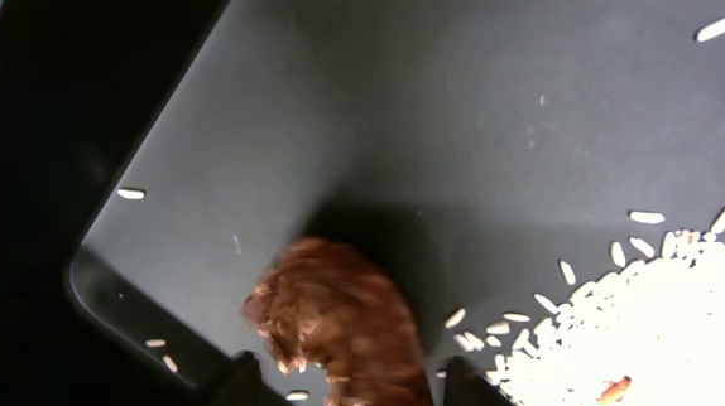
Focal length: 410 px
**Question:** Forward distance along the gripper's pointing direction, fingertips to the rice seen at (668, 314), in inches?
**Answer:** Around 0.4 in forward.

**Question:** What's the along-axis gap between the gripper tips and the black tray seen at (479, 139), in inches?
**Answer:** Still 0.9 in.

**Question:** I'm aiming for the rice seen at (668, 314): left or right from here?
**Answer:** I'm going with right.

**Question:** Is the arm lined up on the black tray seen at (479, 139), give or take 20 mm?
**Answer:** No.

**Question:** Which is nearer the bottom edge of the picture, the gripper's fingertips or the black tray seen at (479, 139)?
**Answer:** The gripper's fingertips are nearer the bottom of the picture than the black tray seen at (479, 139).

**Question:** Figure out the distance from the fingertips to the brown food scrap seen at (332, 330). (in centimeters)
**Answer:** It measures 1.4 cm.

